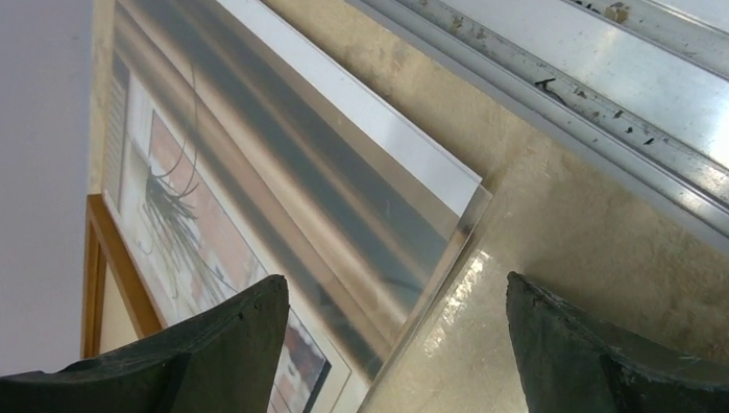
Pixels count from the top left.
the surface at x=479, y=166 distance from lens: 154 millimeters
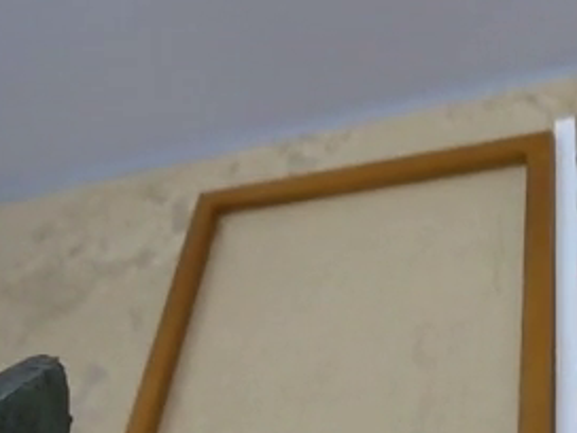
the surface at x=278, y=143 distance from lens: 908 millimeters
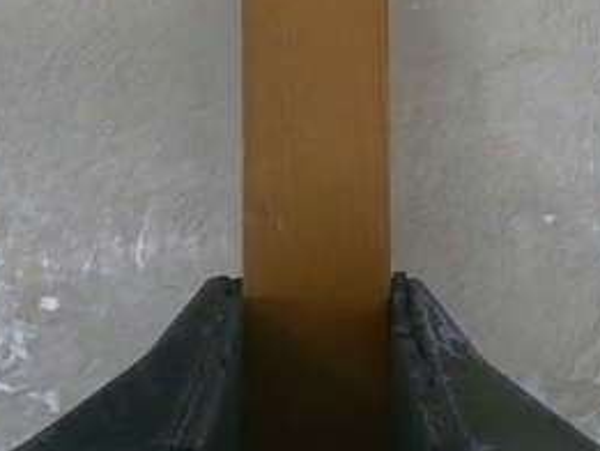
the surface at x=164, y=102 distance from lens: 165 millimeters
